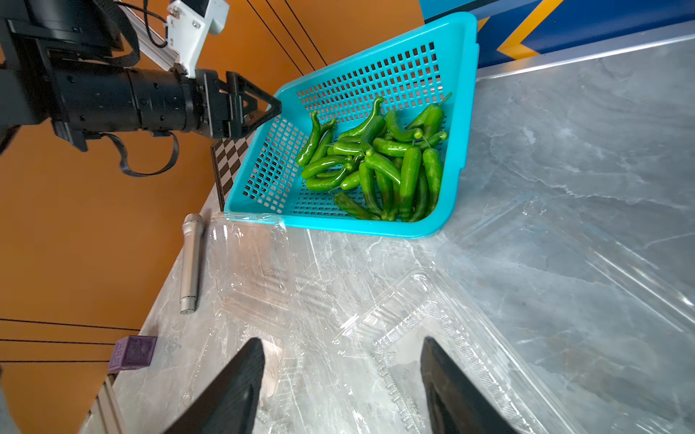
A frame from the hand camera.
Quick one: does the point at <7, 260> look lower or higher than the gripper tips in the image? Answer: Higher.
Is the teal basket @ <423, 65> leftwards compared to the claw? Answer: Nope.
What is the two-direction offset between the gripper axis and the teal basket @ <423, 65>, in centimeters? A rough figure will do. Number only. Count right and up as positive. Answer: (11, 11)
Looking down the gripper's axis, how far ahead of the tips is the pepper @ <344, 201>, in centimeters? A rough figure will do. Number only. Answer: 28
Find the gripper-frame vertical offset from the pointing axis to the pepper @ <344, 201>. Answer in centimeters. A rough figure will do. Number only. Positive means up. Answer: -6
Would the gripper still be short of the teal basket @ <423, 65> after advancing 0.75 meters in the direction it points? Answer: Nope.
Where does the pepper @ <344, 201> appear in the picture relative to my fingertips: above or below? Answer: Above.
